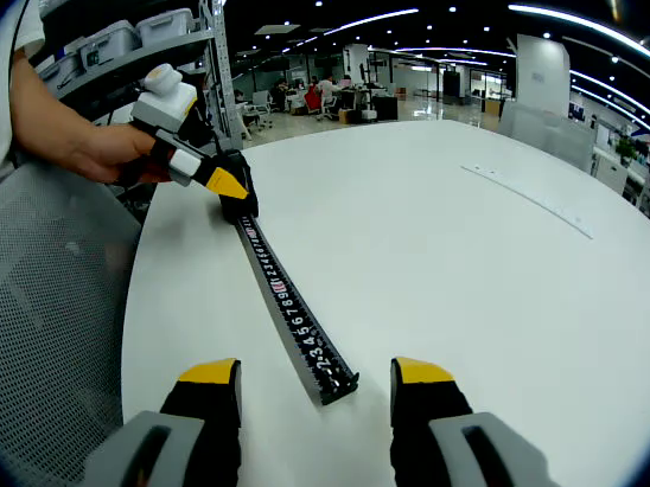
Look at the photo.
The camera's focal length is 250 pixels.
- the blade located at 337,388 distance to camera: 0.13 m.
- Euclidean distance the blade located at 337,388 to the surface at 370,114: 4.81 m.
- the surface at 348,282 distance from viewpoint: 0.22 m.
